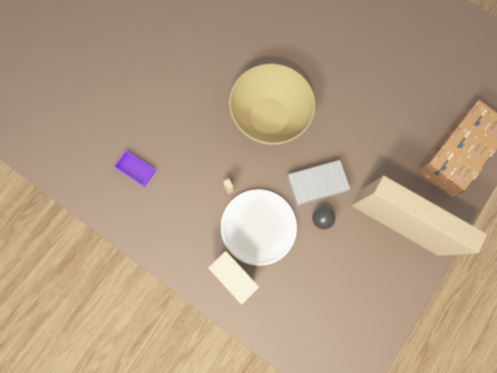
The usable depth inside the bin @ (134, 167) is 13 mm.
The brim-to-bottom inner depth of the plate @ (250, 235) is 12 mm.
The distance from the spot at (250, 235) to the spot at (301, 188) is 130 mm.
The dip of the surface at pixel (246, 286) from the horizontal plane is 0°.
